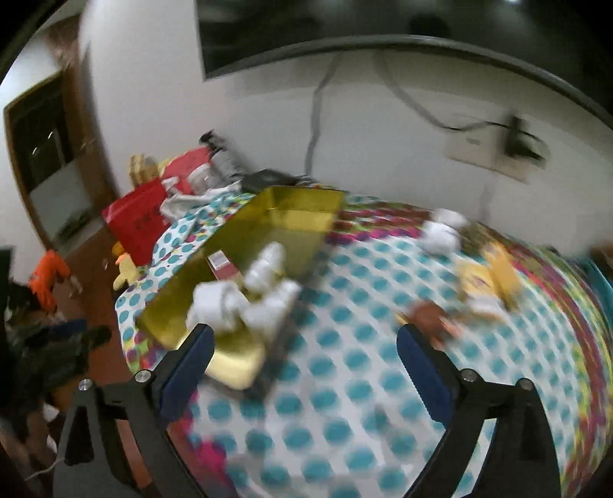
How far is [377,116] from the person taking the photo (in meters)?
0.374

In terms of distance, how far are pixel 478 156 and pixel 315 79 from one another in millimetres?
349

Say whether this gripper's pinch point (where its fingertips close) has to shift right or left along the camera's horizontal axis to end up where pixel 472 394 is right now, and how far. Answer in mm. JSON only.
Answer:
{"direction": "right", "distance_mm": 50}

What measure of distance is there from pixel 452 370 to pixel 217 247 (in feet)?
1.154

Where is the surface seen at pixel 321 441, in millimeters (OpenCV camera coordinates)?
(13, 159, 163)

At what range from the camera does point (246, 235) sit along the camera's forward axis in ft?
1.369

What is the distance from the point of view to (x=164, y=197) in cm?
51.8

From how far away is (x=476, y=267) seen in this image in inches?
9.96

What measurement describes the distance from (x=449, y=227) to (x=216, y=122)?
24.30 inches

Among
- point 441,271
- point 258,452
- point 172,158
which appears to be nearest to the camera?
point 258,452

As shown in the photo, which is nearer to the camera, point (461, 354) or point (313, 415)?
point (313, 415)

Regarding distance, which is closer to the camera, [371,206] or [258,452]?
[258,452]

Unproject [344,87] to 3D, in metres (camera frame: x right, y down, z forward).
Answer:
(0.072, -0.332, 0.364)

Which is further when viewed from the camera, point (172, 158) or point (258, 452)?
point (172, 158)

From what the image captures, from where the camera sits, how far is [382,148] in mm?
412

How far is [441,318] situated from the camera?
22.7 cm

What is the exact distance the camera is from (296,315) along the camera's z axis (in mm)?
279

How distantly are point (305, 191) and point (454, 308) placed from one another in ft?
1.040

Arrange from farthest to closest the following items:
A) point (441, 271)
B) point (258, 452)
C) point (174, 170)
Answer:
point (174, 170), point (441, 271), point (258, 452)

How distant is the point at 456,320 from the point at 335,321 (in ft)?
0.494

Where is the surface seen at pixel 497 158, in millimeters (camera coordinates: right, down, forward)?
(349, -185, 296)

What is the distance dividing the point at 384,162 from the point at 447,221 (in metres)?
0.182

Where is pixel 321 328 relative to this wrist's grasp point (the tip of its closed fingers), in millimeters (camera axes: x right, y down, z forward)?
(15, 41, 132)

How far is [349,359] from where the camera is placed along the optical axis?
0.227 metres

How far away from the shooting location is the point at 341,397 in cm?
19.5

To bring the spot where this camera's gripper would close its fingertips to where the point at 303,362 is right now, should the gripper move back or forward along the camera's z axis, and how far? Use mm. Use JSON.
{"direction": "forward", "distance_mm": 101}

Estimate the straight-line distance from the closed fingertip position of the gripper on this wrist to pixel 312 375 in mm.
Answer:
119
